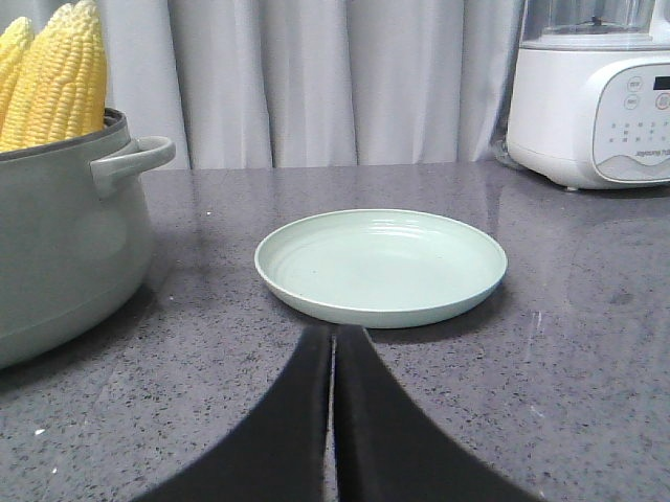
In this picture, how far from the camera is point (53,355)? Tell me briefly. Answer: 34.5 cm or so.
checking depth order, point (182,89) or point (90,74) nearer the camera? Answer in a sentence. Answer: Point (90,74) is nearer the lens.
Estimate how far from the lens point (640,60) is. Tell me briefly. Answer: 55.6 cm or so.
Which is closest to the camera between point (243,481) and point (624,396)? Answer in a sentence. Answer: Point (243,481) is nearer the lens.
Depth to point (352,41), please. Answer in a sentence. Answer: I'd say 73.8 cm.
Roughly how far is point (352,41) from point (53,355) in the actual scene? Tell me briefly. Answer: Approximately 57.0 cm.
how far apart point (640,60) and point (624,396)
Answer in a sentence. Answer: It comes to 41.4 cm.
